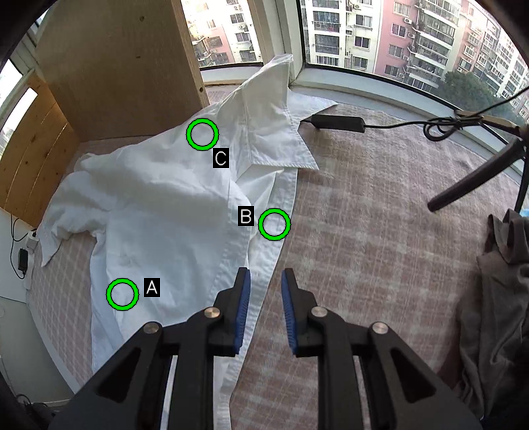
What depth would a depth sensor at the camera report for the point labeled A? I'd say 18.3 cm.
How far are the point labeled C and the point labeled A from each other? Looks like 21.1 cm.
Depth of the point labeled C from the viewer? Somewhere near 22.0 cm.
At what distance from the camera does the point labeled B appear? It's about 20.9 cm away.
